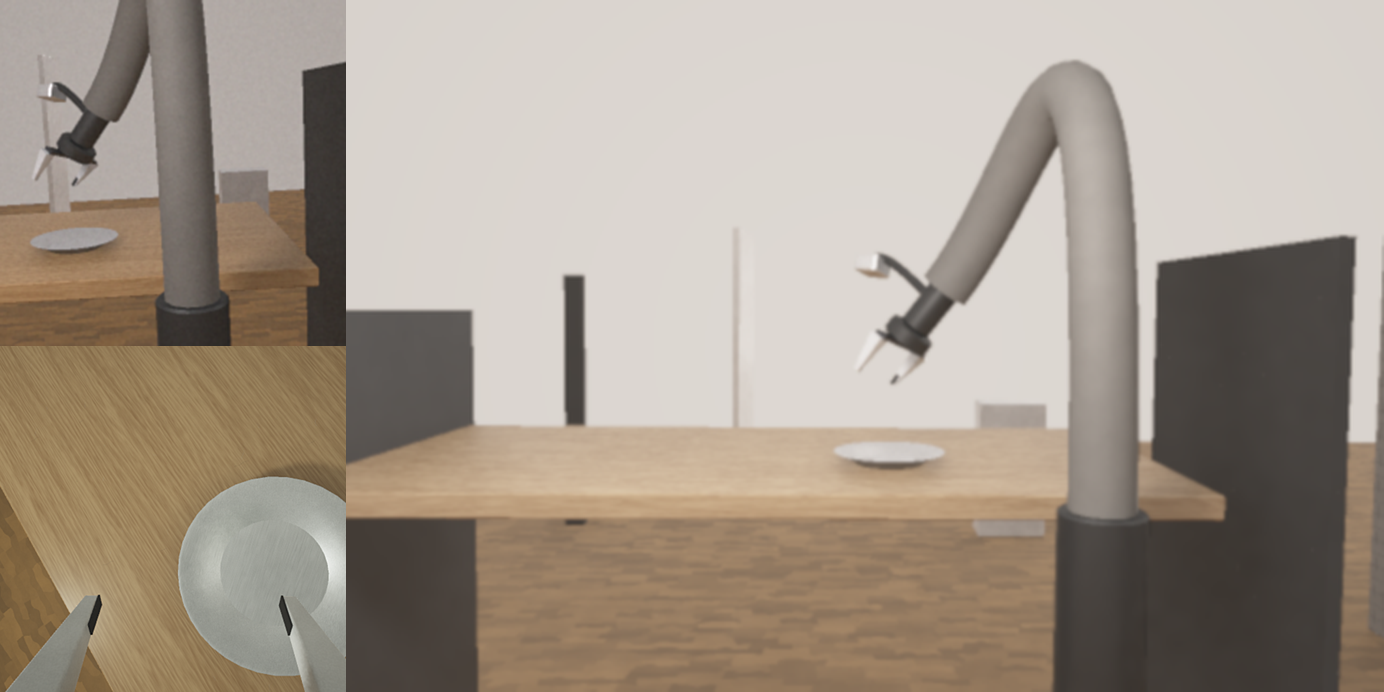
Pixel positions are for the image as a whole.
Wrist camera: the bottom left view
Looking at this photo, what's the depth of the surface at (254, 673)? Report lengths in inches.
Depth: 9.9 inches.
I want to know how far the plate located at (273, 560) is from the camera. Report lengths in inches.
Roughly 9.7 inches.
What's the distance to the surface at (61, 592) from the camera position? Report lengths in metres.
Close to 0.317 metres.
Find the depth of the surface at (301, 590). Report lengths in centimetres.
Approximately 23.7 centimetres.
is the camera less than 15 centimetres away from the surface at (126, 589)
No.
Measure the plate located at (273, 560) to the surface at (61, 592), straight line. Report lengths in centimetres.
The distance is about 21.5 centimetres.
